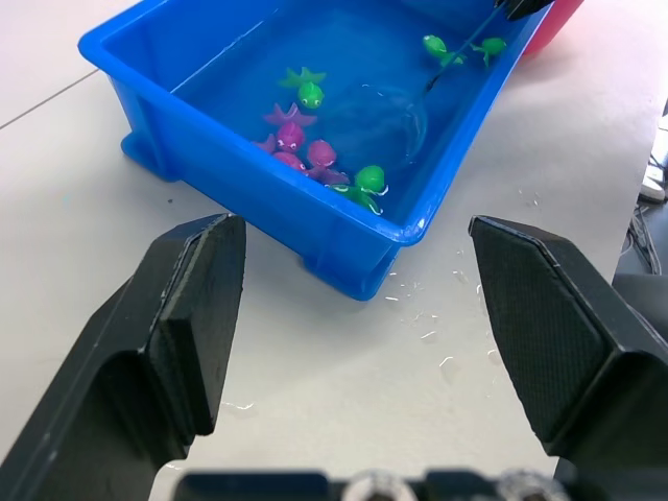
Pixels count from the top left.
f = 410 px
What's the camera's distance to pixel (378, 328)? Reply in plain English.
Pixel (378, 328) appears at a camera distance of 9.8 in.

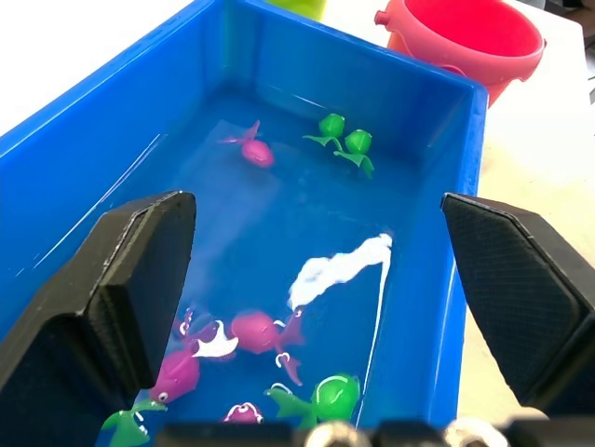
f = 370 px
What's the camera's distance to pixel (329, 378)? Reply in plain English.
Pixel (329, 378) appears at a camera distance of 6.8 in.

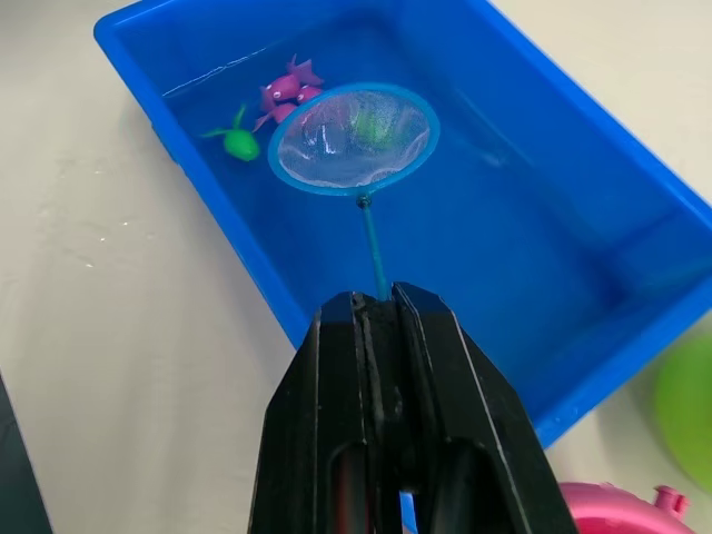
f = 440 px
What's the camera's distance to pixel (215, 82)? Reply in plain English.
Pixel (215, 82) appears at a camera distance of 11.2 in.

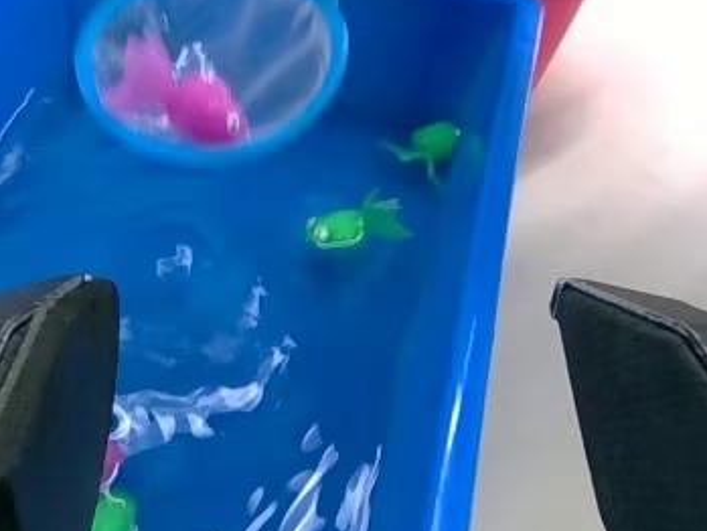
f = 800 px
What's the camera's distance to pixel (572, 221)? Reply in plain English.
Pixel (572, 221) appears at a camera distance of 15.2 in.

